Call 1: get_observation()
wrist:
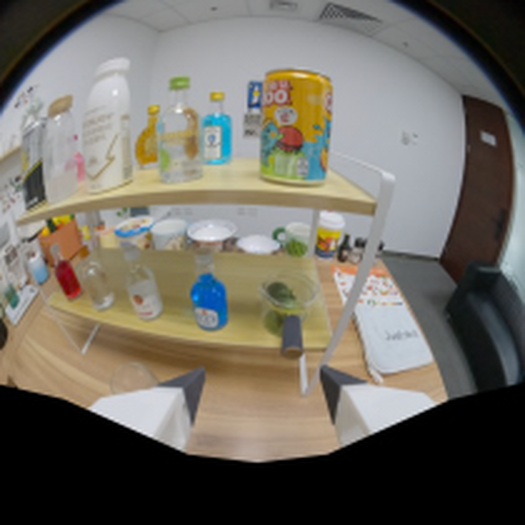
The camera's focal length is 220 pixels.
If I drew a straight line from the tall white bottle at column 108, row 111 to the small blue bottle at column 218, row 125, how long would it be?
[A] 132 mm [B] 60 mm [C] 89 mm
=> A
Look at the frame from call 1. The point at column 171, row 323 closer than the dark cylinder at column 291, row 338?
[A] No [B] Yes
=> A
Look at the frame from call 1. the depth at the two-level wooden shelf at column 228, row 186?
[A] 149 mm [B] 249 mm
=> A
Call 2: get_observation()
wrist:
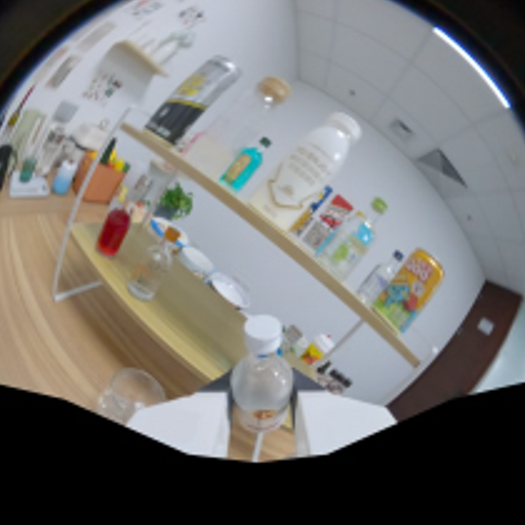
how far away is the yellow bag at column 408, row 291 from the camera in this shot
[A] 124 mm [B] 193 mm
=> B
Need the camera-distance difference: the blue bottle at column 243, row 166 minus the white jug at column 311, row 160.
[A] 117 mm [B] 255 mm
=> A
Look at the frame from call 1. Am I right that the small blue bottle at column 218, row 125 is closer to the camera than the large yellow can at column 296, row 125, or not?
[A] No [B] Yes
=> A
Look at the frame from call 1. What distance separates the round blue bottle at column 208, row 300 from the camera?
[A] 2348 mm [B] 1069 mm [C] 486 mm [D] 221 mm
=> D
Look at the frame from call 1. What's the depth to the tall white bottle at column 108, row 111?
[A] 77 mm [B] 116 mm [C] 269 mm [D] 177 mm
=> B
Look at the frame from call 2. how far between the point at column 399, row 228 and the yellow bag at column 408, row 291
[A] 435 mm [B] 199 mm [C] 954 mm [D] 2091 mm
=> D
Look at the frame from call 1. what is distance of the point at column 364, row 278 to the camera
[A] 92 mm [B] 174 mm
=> B
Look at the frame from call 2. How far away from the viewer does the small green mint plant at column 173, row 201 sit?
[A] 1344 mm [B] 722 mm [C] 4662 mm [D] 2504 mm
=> A
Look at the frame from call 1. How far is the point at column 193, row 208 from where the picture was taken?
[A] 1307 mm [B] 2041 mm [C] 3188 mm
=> B
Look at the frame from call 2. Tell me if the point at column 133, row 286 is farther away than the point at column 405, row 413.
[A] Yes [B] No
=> B
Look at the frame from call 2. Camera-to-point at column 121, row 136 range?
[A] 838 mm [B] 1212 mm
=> A
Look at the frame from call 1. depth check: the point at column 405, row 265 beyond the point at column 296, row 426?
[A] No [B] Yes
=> B
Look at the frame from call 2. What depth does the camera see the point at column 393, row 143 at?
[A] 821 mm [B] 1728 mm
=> B
